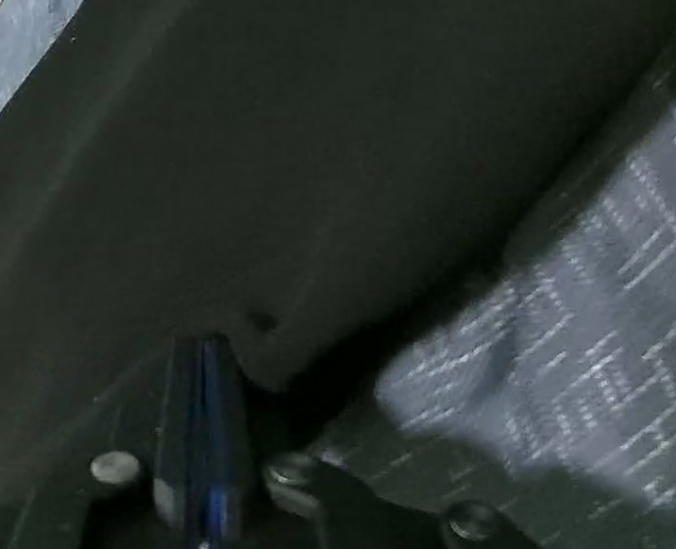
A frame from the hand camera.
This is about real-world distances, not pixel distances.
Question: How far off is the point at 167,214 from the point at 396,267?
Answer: 6.3 centimeters

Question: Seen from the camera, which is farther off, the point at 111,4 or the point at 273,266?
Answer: the point at 111,4

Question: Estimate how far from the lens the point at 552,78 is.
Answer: 10.1 centimeters

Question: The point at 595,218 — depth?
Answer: 10.1 centimeters

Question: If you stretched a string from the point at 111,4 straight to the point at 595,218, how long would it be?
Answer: 17.0 centimeters

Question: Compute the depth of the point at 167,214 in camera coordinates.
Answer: 14.2 centimeters

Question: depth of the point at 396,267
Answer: 11.4 centimeters

